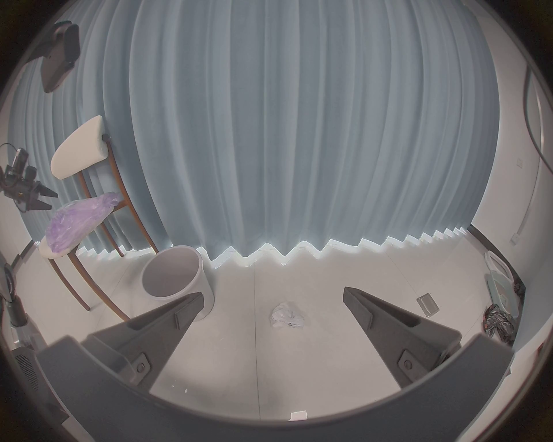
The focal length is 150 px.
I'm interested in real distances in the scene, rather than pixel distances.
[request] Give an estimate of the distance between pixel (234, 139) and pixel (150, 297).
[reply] 21.5 inches.
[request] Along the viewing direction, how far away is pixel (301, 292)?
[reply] 24.2 inches.
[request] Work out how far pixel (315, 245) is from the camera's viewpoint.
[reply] 31.3 inches.
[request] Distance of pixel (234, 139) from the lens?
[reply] 17.1 inches.
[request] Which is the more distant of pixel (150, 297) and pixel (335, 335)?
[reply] Pixel (335, 335).
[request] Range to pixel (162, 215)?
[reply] 23.2 inches.
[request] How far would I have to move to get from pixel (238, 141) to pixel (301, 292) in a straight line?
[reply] 25.2 inches.
